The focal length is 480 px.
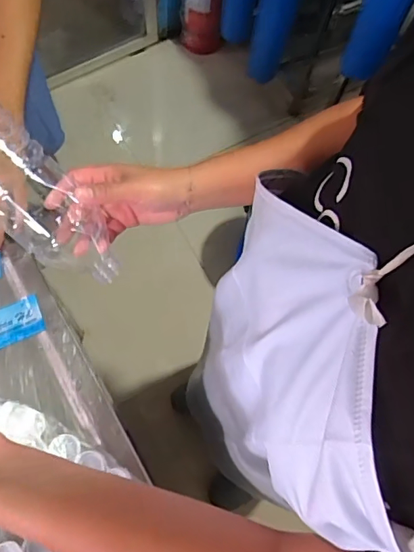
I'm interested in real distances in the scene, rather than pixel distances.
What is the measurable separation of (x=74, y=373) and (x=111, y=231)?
16.1 cm

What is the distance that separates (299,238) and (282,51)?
162.1cm

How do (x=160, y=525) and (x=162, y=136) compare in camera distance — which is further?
(x=162, y=136)

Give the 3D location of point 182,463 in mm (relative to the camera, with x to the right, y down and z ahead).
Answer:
(-116, 868, 2287)

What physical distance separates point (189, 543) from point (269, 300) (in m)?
0.177

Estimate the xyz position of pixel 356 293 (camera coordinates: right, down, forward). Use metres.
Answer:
(0.080, 0.009, 0.264)

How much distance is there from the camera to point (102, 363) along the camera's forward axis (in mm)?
1371

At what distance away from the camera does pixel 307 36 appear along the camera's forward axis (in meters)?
1.707

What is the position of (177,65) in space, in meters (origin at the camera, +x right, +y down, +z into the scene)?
(-0.108, -0.766, 1.717)

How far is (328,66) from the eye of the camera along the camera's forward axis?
5.679 ft

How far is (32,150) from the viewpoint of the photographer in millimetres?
436

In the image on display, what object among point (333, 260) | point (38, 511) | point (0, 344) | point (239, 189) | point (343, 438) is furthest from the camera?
point (0, 344)

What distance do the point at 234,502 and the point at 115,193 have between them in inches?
40.38

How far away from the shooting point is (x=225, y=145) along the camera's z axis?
5.896 ft

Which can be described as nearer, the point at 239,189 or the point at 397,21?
the point at 239,189

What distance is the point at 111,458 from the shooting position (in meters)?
0.505

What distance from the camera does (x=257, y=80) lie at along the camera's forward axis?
1753mm

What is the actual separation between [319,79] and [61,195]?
1.503 meters

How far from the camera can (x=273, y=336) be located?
342 millimetres

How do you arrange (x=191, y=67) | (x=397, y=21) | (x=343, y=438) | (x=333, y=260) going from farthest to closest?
1. (x=191, y=67)
2. (x=397, y=21)
3. (x=333, y=260)
4. (x=343, y=438)

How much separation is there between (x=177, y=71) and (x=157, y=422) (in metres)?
1.564

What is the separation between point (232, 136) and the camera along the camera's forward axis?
179.3 centimetres

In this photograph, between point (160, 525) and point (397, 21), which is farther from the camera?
point (397, 21)
